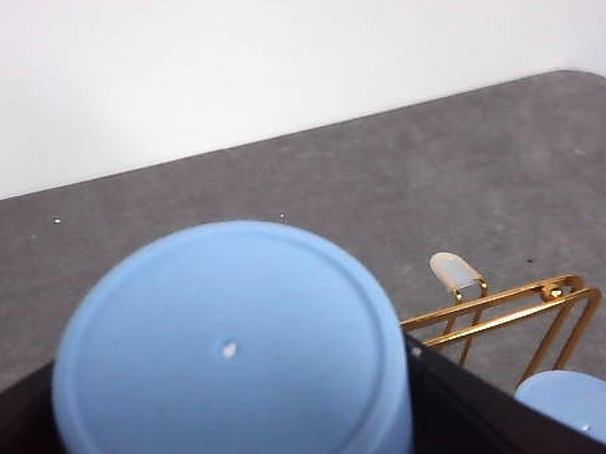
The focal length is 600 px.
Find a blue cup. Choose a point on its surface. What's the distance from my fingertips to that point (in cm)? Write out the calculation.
Where the fingertips would meet: pixel (246, 355), depth ≈ 13.3 cm
Blue cup: pixel (232, 398), depth ≈ 9.1 cm
Forward = object depth - fingertip depth = 9.1 - 13.3 = -4.2 cm
Right of the fingertips ≈ -0.2 cm
Down from the fingertips ≈ -0.2 cm
Distance = √(forward² + right² + down²) = √((-4.2)² + (-0.2)² + (-0.2)²) = 4.2 cm
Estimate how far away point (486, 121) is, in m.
0.741
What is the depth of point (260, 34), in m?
0.603
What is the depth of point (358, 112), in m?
0.715
